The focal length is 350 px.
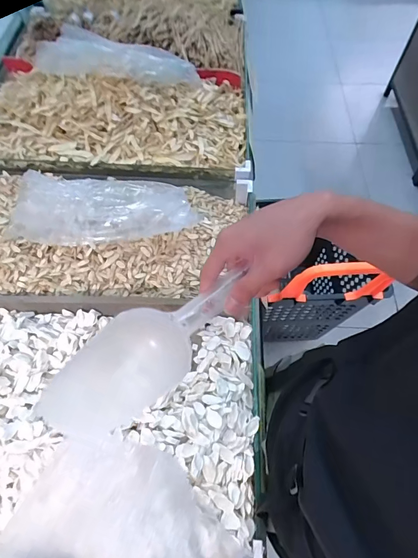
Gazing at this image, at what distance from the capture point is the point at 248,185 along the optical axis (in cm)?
91.4

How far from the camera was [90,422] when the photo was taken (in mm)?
591

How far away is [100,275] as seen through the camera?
28.27 inches

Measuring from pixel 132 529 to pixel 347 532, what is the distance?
13.22 inches

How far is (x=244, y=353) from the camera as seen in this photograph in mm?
690

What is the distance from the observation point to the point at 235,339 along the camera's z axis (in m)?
0.706

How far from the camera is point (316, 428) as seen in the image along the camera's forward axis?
15.88 inches

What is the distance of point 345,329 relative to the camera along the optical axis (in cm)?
169.4

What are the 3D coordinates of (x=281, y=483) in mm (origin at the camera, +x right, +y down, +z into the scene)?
(94, 265, 458)

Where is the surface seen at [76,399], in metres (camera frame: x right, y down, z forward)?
(-0.224, 0.204, 0.601)

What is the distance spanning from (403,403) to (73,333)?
564 mm

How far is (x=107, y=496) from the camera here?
53.0 centimetres

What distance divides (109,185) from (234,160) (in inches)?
16.75

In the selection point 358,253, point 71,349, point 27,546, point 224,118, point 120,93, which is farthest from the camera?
point 224,118

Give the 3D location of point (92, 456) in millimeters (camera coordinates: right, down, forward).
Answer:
(-184, 280, 560)

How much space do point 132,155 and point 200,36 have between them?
1.785 feet

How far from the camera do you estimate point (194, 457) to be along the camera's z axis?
0.574m

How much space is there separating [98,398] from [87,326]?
0.141 meters

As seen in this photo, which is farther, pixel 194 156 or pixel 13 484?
pixel 194 156

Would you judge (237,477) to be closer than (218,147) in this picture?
Yes

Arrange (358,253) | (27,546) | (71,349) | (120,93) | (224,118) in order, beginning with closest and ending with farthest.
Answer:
1. (358,253)
2. (27,546)
3. (71,349)
4. (120,93)
5. (224,118)

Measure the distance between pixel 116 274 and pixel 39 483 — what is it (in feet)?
1.226

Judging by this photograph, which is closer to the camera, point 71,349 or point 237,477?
point 237,477
